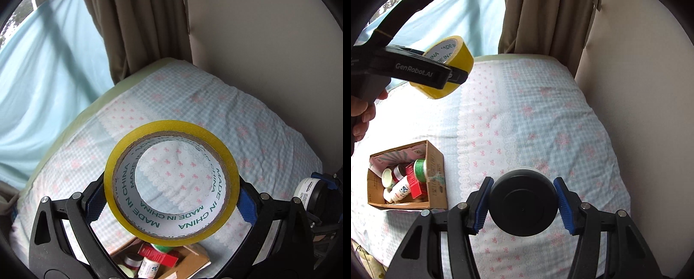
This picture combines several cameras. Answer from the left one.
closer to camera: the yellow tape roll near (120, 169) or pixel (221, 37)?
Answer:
the yellow tape roll near (120, 169)
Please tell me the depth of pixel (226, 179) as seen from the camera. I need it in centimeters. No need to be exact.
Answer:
8 centimeters
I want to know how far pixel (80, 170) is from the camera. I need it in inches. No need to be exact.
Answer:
16 inches
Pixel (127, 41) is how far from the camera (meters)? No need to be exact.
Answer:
0.47 meters
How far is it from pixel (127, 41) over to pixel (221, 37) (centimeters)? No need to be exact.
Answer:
47 centimeters
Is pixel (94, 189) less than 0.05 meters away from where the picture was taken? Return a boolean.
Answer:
false
